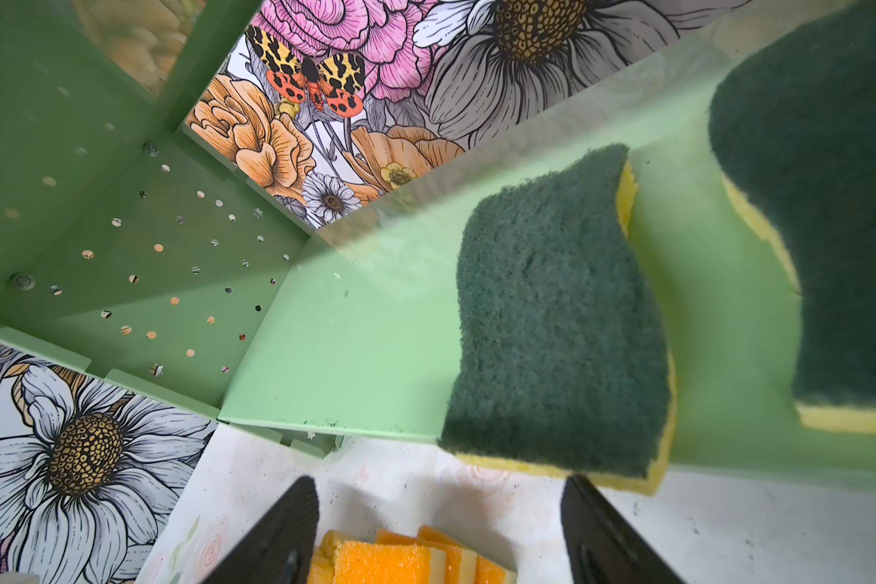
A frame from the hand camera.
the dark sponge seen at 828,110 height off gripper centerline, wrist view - Up: 8.8 cm.
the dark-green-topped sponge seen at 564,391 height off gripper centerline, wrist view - Up: 2.2 cm.
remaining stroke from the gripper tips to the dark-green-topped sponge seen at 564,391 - 1.3 cm.
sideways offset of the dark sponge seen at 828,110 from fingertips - Right: 10.1 cm.
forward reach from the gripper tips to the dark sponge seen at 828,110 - 3.7 cm.
